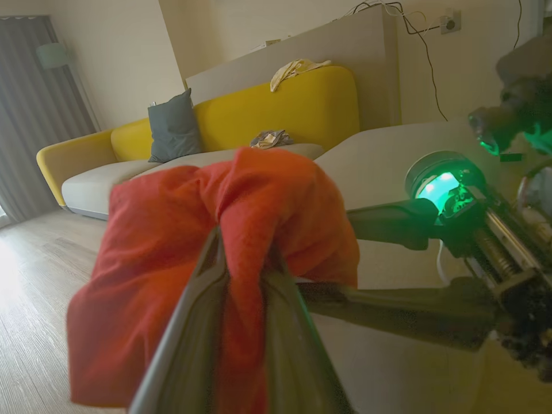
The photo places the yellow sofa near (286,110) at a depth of 1.41 metres.
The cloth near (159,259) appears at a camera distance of 0.10 metres.
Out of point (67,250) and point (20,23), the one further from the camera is point (20,23).
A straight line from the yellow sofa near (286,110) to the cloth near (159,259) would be 1.41 metres long.
